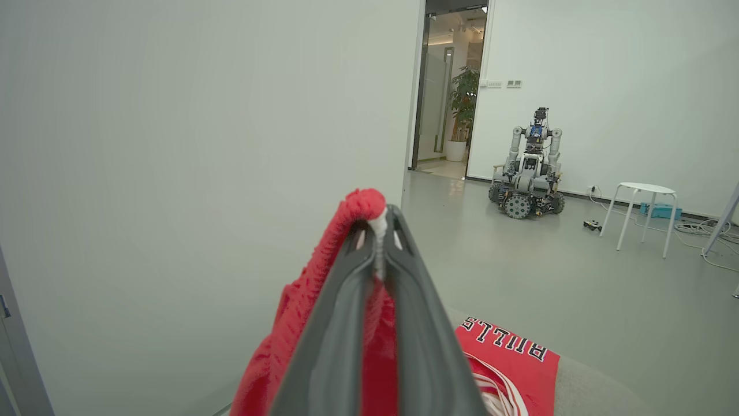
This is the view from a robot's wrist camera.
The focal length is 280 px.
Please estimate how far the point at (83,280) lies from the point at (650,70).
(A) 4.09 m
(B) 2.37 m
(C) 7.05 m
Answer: (A) 4.09 m
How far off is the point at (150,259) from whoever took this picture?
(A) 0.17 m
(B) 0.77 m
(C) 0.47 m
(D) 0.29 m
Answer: (C) 0.47 m
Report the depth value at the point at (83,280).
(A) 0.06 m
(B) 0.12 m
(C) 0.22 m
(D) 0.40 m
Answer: (D) 0.40 m
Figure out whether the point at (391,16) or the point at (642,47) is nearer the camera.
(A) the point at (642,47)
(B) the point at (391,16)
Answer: (B) the point at (391,16)
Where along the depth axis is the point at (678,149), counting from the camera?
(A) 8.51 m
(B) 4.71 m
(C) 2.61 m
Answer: (C) 2.61 m
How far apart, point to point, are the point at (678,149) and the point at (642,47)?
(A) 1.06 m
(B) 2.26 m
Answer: (A) 1.06 m
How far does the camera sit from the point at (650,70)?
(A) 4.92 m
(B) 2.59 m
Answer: (B) 2.59 m
